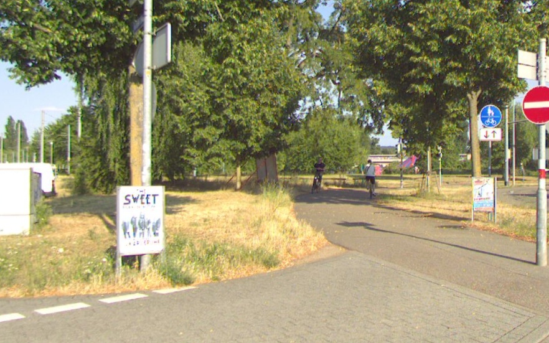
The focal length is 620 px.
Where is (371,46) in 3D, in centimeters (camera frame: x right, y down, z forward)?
(291, -361, 1832)

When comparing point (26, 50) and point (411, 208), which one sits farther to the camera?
point (411, 208)

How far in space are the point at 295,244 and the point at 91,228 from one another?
4066 millimetres

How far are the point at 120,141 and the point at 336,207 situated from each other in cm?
1730

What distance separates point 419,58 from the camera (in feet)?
52.4

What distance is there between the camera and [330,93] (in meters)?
36.6

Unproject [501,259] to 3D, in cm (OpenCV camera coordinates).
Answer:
(371, 140, 986)

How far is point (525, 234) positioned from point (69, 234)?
9.67 m

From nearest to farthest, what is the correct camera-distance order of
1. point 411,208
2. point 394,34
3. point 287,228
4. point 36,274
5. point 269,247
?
1. point 36,274
2. point 269,247
3. point 287,228
4. point 394,34
5. point 411,208

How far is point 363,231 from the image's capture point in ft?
45.4

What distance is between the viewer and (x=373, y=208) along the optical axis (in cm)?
2102

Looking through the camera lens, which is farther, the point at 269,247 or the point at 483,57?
the point at 483,57

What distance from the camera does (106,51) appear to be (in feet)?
39.8

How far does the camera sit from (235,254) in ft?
30.7

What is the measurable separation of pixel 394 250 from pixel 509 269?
2.31 meters

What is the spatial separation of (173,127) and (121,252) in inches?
834

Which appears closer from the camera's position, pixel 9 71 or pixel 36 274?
pixel 36 274

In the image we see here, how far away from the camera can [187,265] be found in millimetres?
8604

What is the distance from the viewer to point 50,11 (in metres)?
11.0

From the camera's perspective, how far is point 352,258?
989cm

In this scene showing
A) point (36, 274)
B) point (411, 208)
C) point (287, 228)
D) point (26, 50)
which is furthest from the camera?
point (411, 208)

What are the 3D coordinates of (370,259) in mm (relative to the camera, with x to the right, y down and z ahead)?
(1560, 1367, 9956)

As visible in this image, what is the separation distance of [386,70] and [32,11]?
1228cm
